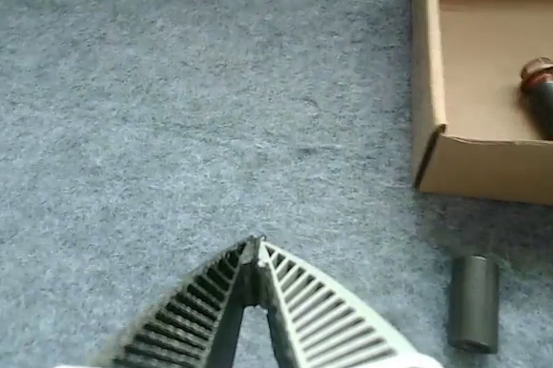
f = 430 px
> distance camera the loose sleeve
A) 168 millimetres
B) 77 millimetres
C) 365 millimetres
A
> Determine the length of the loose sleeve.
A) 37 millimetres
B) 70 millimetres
A
